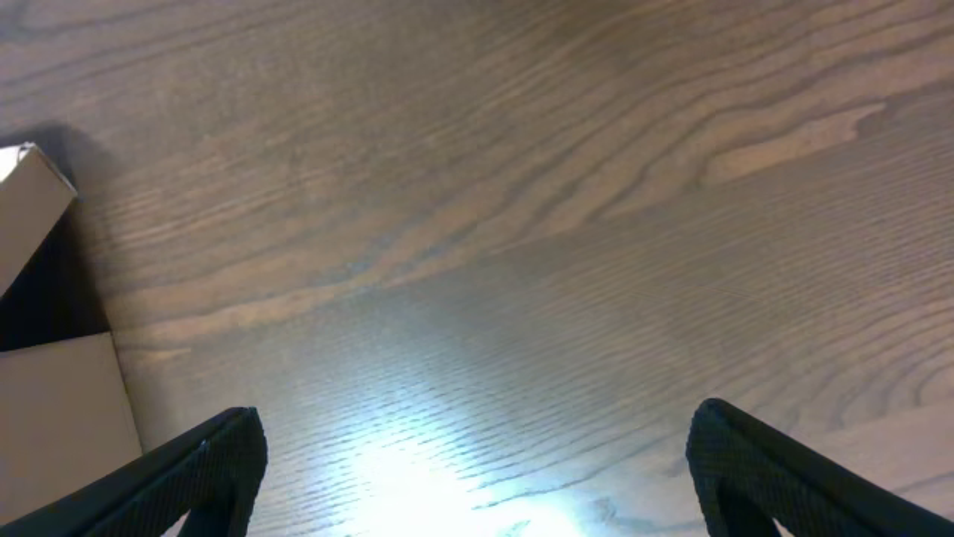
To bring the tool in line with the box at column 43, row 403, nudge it left.
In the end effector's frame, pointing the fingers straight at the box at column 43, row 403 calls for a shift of 24.5 cm left and 11.3 cm down.
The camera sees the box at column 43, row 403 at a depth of 27.3 cm.
